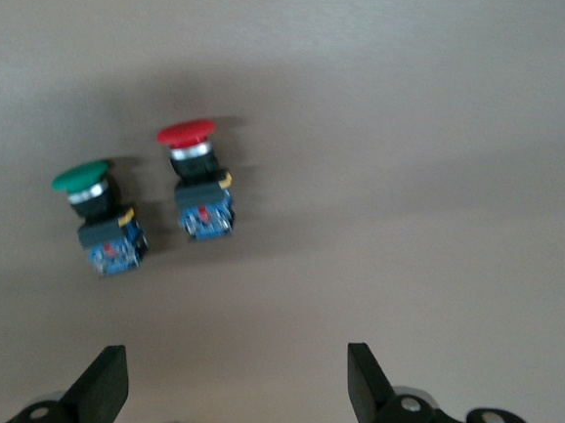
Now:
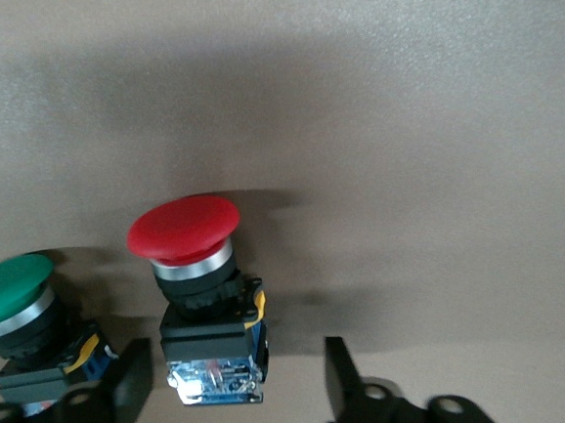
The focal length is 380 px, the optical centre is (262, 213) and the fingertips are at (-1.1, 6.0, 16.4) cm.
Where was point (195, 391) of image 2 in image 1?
[194, 230]
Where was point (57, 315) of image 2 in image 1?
[109, 196]
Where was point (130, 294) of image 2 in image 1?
[151, 186]
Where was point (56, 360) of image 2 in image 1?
[112, 219]
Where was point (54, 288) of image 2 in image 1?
[108, 181]
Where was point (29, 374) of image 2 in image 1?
[98, 227]
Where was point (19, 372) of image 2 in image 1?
[91, 225]
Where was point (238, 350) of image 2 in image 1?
[217, 200]
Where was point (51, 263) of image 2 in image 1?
[107, 164]
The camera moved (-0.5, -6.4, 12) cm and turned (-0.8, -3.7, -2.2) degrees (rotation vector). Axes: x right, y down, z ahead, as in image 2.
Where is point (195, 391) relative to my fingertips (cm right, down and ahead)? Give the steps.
In image 1: (194, 230)
Lens distortion: small
Without the rotation = (194, 230) rotated by (0.8, 3.7, 2.2) degrees = (219, 222)
Parallax in y = 222 - 391 = -169 px
Pixels from centre = 222 - 213 = 9 px
Depth = (focal length * move down - pixels from centre * move ahead) / parallax = (380 * (-6.4) - 9 * 12) / (-169) = (-2432 - 108) / (-169) = -2540 / (-169) = 15.0 cm
Right of the camera = (x - centre x) * depth / focal length = (195 - 262) * 15.0 / 380 = -2.6 cm
Down from the camera = (y - centre y) * depth / focal length = (391 - 213) * 15.0 / 380 = 7.0 cm
Offset = (right, down, depth) - fingertips = (-2.6, 7.0, 15.0) - (-1.1, 6.0, 16.4) = (-1.5, 1.0, -1.4) cm
Between the fingers? yes
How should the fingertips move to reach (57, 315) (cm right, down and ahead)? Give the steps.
In image 1: (109, 196)
Lens distortion: small
Without the rotation = (109, 196) rotated by (0.8, 3.7, 2.2) degrees = (138, 186)
Parallax in y = 186 - 315 = -129 px
Pixels from centre = 186 - 213 = -27 px
Depth = (focal length * move down - pixels from centre * move ahead) / parallax = (380 * (-6.4) - (-27) * 12) / (-129) = (-2432 - (-324)) / (-129) = -2108 / (-129) = 16.3 cm
Right of the camera ~ -8.9 cm
Down from the camera ~ 4.4 cm
Offset = (right, down, depth) - fingertips = (-8.9, 4.4, 16.3) - (-1.1, 6.0, 16.4) = (-7.8, -1.6, -0.1) cm
Between the fingers? no
